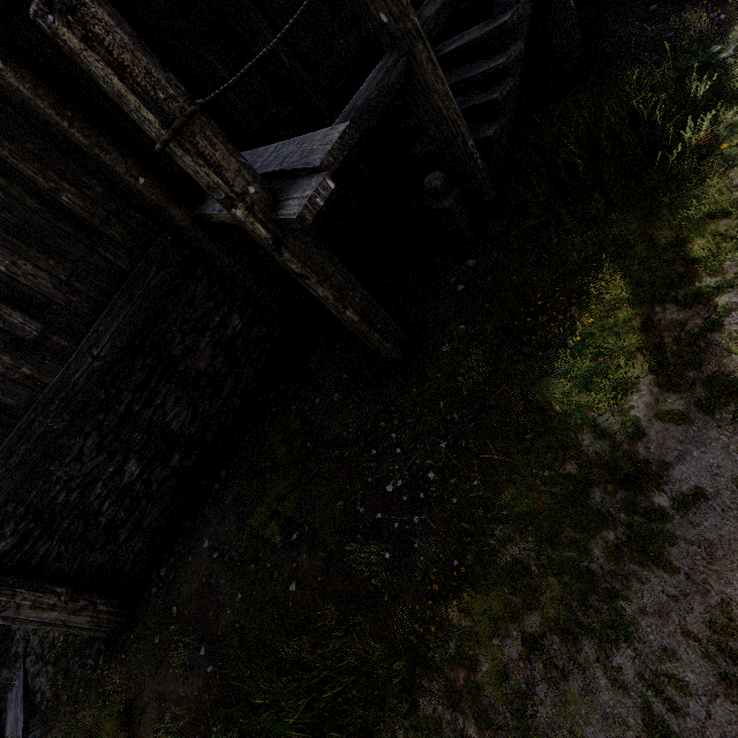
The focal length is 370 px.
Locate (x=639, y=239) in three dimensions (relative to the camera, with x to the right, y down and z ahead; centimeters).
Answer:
(255, -122, 348)

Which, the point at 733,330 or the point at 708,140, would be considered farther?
the point at 708,140

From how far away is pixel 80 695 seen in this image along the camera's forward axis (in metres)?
5.20

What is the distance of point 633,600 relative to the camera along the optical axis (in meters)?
2.30

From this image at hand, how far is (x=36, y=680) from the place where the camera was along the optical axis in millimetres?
5797

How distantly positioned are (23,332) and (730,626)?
638 centimetres

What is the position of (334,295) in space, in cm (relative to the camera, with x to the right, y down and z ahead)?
(-35, -76, 381)

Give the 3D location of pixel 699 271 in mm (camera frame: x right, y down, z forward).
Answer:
(2661, -785, 2973)

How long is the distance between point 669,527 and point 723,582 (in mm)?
342

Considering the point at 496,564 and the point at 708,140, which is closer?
the point at 496,564

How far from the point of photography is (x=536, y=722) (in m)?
2.29

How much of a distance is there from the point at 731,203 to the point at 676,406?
1895 millimetres

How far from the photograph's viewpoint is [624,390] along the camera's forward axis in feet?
9.57

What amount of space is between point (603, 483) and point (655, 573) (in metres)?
0.59

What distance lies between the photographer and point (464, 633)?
2.83m

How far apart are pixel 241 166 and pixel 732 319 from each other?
12.8ft

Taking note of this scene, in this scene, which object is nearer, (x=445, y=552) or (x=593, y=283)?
(x=445, y=552)

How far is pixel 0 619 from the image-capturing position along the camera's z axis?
4395mm

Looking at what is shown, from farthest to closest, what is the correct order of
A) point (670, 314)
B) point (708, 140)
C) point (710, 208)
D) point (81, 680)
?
point (81, 680), point (708, 140), point (710, 208), point (670, 314)

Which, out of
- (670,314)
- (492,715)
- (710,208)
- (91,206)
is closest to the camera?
(492,715)

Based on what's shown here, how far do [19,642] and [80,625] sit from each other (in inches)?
118

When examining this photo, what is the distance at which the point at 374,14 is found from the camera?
342cm

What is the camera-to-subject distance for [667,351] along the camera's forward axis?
2828 millimetres
